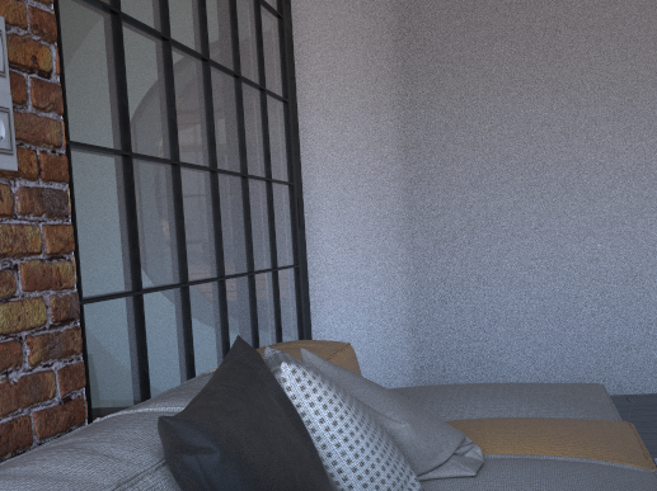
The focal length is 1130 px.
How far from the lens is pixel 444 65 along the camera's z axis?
20.1ft

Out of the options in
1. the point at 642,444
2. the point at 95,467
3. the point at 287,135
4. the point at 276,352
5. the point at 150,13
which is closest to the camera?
the point at 95,467

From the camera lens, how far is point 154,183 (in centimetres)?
332

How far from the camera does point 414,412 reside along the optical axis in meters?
2.27

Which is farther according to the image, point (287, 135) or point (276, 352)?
point (287, 135)

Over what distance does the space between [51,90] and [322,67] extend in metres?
4.17

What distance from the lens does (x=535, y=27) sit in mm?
6028

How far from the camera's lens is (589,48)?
5985mm

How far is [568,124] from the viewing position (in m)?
6.00

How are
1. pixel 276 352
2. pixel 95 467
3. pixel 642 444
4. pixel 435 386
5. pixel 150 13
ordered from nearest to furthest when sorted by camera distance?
pixel 95 467 → pixel 276 352 → pixel 642 444 → pixel 150 13 → pixel 435 386

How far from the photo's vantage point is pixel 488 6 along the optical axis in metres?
6.07

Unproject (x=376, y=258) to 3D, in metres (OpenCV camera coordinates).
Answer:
(0.27, 0.07, 6.20)

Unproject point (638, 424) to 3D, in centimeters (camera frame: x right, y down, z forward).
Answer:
(142, 82, 506)

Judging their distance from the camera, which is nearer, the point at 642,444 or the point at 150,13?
the point at 642,444

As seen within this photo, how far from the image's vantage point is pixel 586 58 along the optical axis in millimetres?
5984

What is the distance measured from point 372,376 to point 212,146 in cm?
258

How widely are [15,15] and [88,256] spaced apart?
2.89 feet

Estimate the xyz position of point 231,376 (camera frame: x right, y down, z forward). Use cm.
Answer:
(-16, 21, 183)

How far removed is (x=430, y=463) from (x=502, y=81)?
13.4ft

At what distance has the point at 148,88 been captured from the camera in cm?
332

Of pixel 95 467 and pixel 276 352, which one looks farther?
pixel 276 352

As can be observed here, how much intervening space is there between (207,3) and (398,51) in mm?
2286

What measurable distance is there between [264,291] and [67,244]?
245cm
